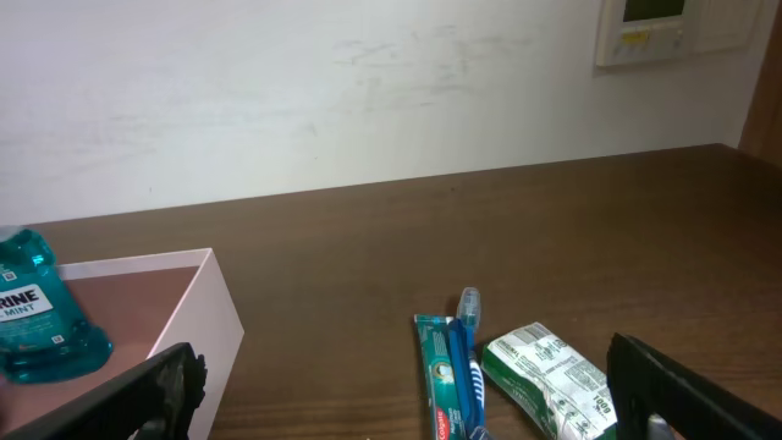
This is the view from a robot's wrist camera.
Q: Compute the lateral displacement of the toothpaste tube at x=433, y=324 from the center of the fingertips. Report lengths in metres.
A: 0.036 m right to line up with the toothpaste tube at x=433, y=324.
Q: up or down, gripper frame, gripper line to the green-and-white packet at x=535, y=367, how far
Report lengths in metres.
A: It's 0.123 m down.
Q: How long is a straight line from the fingertips to the blue mouthwash bottle at x=55, y=348, in metres?
A: I'd put it at 0.347 m.
Q: If you want to line up with the green-and-white packet at x=535, y=367, is it a left or a right move?
A: Should be right.
Q: How far does the green-and-white packet at x=535, y=367 lie from the point of view of this shot, in metres?
A: It's roughly 0.257 m from the lens.
